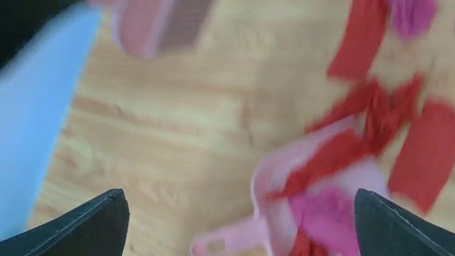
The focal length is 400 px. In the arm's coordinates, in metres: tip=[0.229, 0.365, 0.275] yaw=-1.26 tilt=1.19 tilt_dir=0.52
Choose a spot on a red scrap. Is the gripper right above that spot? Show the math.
Red scrap: pixel (427, 156)
Going straight down, the gripper lands at: (372, 236)
Offset right in the image ≈ 0.055 m
Offset up in the image ≈ 0.070 m
Image right, in the arm's axes = (cos(yaw), sin(yaw)) = (cos(-1.26), sin(-1.26)) = (0.306, -0.952)
Image up, in the arm's axes = (-sin(yaw), cos(yaw)) = (0.952, 0.306)
Move = offset right × image right + offset up × image up = 0.055 × (0.306, -0.952) + 0.070 × (0.952, 0.306) = (0.083, -0.031) m
New position = tip + move = (0.229, 0.365) + (0.083, -0.031) = (0.312, 0.334) m
Distance to move = √(0.083² + (-0.031)²) = 0.089 m
Lined up (within 0.02 m)? 0.089 ≥ 0.02, so no
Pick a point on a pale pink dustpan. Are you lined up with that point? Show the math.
Pale pink dustpan: pixel (269, 229)
Going straight down, the gripper lands at: (372, 236)
Offset right in the image ≈ -0.101 m
Offset up in the image ≈ 0.010 m
Image right, in the arm's axes = (cos(yaw), sin(yaw)) = (cos(-1.26), sin(-1.26)) = (0.306, -0.952)
Image up, in the arm's axes = (-sin(yaw), cos(yaw)) = (0.952, 0.306)
Move = offset right × image right + offset up × image up = -0.101 × (0.306, -0.952) + 0.010 × (0.952, 0.306) = (-0.021, 0.099) m
New position = tip + move = (0.229, 0.365) + (-0.021, 0.099) = (0.208, 0.464) m
Distance to move = √((-0.021)² + 0.099²) = 0.101 m
Lined up (within 0.02 m)? 0.101 ≥ 0.02, so no
